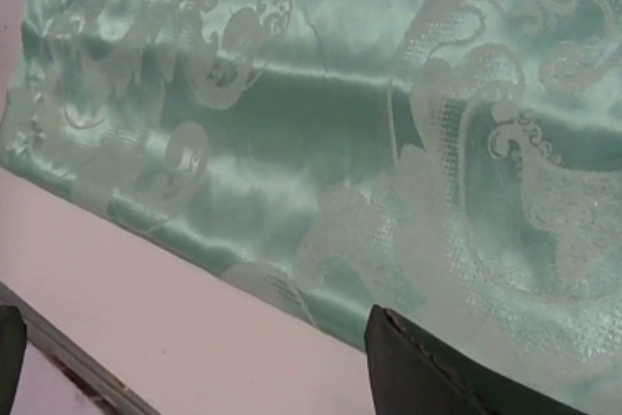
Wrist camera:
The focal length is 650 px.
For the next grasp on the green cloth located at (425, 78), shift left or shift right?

Right.

